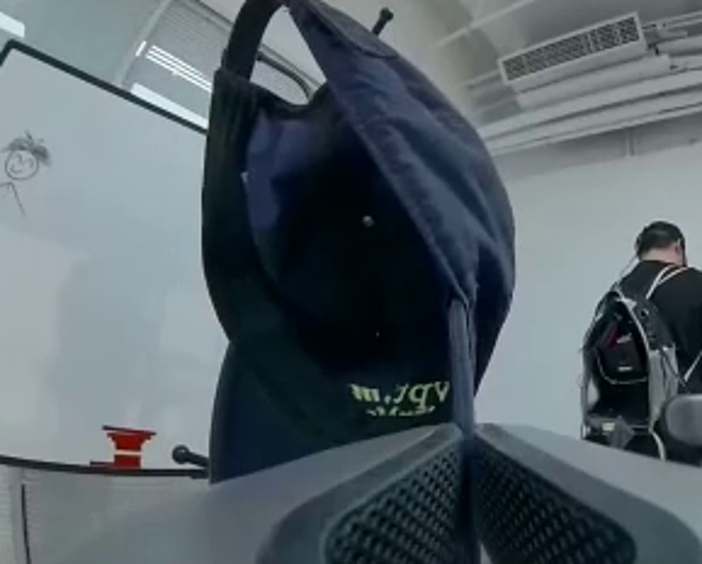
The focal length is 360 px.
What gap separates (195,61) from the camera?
4.291ft

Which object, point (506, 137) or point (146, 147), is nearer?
point (146, 147)

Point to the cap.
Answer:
(355, 244)

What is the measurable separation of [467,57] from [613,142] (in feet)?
4.180

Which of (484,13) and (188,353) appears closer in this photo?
(188,353)

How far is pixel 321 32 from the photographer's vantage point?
13.6cm

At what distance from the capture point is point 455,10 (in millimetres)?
2054

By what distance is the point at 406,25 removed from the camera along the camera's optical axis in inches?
80.12

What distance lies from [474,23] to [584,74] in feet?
2.491

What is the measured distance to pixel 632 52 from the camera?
1377mm

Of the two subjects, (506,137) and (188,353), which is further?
(506,137)

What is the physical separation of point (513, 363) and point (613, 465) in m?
2.319

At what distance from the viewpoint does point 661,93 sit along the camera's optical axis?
4.705ft

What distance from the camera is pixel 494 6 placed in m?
1.818

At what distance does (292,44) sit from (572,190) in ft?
6.344

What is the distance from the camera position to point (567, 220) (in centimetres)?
208.8

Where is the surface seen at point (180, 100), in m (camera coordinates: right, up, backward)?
(-0.660, 0.641, -1.290)

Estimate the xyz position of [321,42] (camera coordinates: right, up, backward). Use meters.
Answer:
(-0.017, 0.097, -0.137)
